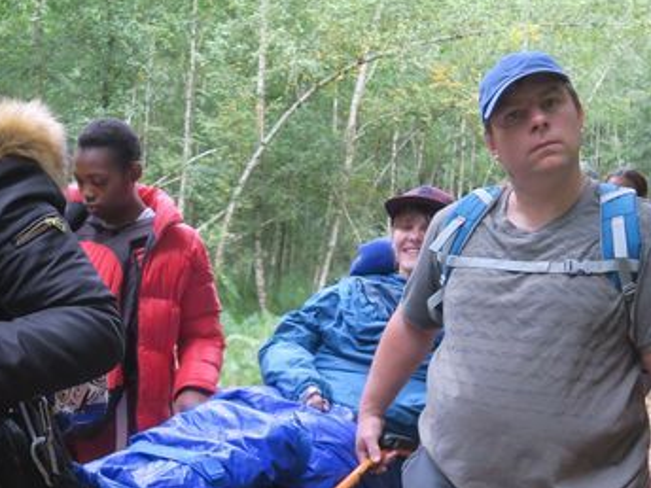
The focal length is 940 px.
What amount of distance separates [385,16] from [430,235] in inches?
677

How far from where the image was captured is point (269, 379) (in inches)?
142

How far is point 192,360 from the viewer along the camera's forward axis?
379cm

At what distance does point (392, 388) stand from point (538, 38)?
22217 mm

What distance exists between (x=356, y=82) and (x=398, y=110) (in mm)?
1197

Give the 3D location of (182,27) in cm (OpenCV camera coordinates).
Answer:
(-276, -415, 1821)

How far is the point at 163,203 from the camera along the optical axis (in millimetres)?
3835

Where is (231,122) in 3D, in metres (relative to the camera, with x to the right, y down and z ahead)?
(-1.94, -2.49, 19.39)

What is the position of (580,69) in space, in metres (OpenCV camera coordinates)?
(8.41, -5.77, 32.93)

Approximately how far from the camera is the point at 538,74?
2.59m

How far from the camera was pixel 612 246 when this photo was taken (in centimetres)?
247

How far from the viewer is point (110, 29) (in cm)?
1659

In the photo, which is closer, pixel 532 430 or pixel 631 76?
pixel 532 430

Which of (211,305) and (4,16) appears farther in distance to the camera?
(4,16)

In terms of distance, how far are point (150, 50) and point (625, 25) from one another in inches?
505

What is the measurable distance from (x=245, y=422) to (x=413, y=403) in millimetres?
648

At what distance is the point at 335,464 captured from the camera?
10.1 ft

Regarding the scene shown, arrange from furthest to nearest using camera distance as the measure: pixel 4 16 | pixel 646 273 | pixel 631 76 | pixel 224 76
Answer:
pixel 631 76
pixel 224 76
pixel 4 16
pixel 646 273

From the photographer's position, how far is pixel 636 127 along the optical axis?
28860 millimetres

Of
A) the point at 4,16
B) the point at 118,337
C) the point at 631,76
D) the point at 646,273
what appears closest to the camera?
the point at 118,337

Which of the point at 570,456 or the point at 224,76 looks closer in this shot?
the point at 570,456

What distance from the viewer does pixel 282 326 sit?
381 centimetres

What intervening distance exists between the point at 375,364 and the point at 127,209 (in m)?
1.25
